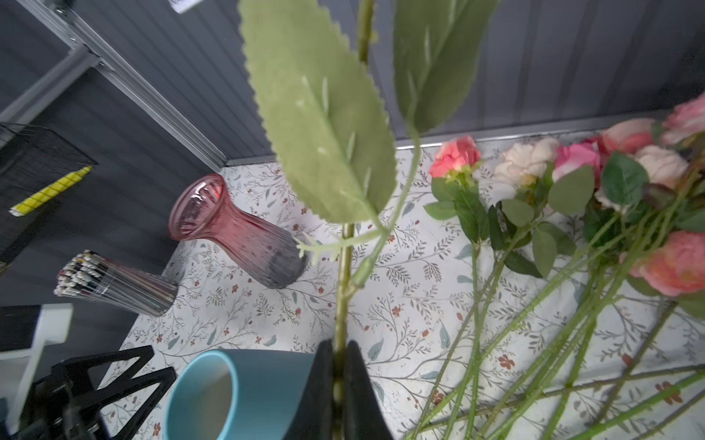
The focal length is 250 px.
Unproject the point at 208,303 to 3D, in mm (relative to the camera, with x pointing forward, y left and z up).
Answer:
(532, 287, -175)

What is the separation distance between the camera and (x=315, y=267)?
463mm

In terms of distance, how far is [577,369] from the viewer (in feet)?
0.845

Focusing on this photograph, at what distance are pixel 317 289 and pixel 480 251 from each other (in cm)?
26.7

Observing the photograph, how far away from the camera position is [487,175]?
0.410 m

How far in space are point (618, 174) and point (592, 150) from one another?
35 mm

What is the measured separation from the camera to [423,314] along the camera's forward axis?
0.348m

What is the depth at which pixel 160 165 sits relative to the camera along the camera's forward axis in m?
0.709

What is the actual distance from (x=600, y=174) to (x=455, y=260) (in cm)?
18.3

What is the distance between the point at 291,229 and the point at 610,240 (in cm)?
48.2

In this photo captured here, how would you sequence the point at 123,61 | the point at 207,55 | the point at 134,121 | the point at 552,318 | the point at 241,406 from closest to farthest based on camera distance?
the point at 241,406 < the point at 552,318 < the point at 207,55 < the point at 123,61 < the point at 134,121

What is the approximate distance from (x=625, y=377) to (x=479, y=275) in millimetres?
151

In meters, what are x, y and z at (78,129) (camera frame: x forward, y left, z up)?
(0.562, 0.601, 0.183)

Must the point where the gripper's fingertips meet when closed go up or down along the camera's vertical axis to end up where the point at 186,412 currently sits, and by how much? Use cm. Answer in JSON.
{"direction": "down", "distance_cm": 10.1}

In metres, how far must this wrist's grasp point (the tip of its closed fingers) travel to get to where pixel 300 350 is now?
0.344

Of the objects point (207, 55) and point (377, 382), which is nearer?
point (377, 382)

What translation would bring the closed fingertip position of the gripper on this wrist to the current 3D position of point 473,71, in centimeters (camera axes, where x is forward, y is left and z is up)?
(-2.8, -3.5, 8.7)

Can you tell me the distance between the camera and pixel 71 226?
558 mm

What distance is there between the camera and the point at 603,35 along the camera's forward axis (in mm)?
312

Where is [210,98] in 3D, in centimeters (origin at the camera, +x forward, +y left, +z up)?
(63.1, 33.5, 27.9)

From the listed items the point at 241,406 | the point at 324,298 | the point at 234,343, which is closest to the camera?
the point at 241,406

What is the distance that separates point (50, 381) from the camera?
0.241 m

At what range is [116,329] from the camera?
631 mm

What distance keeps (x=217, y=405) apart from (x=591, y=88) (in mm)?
605

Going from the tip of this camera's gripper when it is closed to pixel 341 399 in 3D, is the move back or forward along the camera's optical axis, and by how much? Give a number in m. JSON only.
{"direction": "back", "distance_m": 0.025}

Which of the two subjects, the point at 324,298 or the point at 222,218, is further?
the point at 324,298
